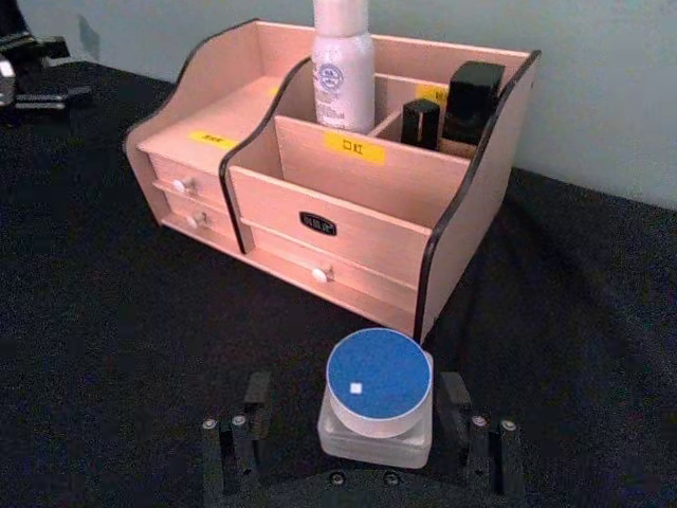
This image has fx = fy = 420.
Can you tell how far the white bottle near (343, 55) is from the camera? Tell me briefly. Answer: In camera coordinates, the white bottle near (343, 55) has a depth of 273 millimeters.
